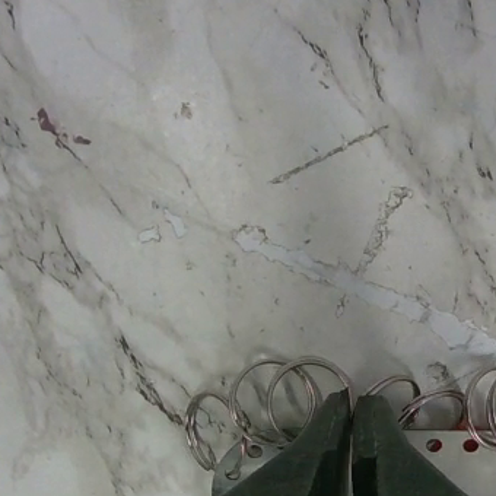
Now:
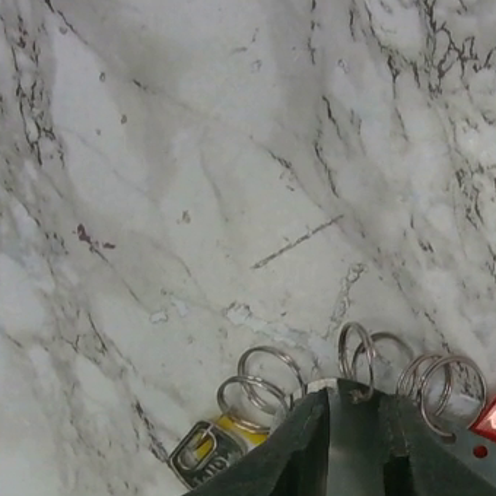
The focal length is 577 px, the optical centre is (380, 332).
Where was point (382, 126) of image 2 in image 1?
[447, 13]
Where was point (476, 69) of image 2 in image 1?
out of view
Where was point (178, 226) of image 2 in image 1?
[176, 122]
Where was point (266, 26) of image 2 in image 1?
out of view
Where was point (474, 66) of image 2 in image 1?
out of view
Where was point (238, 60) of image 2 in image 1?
out of view
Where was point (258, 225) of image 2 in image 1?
[281, 129]
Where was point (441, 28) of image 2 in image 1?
out of view
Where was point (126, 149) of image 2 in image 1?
[103, 10]
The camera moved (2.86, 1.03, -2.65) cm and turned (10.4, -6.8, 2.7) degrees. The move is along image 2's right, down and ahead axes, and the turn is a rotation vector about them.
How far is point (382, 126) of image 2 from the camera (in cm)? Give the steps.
In image 1: (447, 13)
Lens distortion: small
With the camera's turn undone = (447, 13) rotated by (-10.4, 6.8, -2.7) degrees = (498, 130)
Shift in x = 498 - 382 = 116 px
Pixels from centre = 498 - 380 = 118 px
Depth = (focal length * move right - pixels from centre * move ahead) / shift = (577 * 2.86 - 118 * (-2.65)) / 116 = (1650.22 - (-312.7)) / 116 = 1962.92 / 116 = 16.9 cm
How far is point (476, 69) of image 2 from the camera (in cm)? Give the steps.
In image 1: out of view, so can't triangulate
Depth ≈ 16.5 cm
